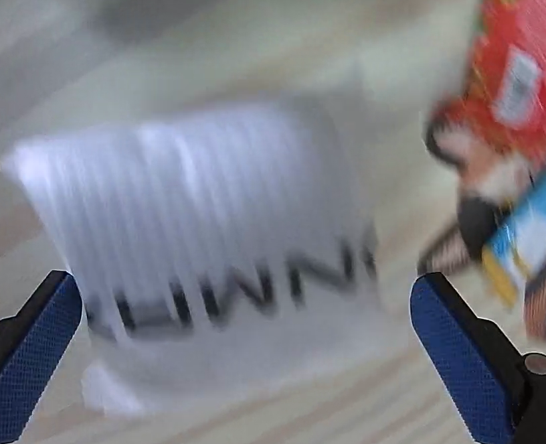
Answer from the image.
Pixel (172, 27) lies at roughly 4.1 inches from the camera.
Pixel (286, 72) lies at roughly 4.7 inches from the camera.
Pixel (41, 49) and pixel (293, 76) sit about 3.0 inches from each other.
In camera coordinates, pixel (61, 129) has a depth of 4.2 inches.
